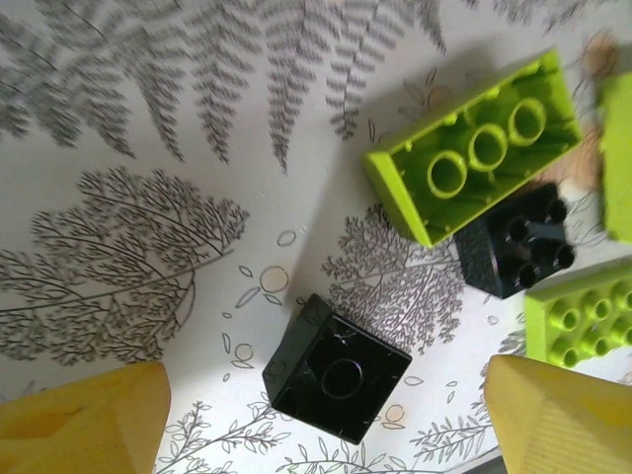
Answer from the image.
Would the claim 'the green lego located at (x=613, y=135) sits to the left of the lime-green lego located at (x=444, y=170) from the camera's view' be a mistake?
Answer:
Yes.
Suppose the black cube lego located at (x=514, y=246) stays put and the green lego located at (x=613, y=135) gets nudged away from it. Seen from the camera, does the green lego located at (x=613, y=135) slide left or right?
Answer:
Right.
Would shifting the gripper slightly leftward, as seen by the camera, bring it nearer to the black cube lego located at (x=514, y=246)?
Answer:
No.
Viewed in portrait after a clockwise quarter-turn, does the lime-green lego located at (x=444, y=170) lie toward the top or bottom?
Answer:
Bottom.
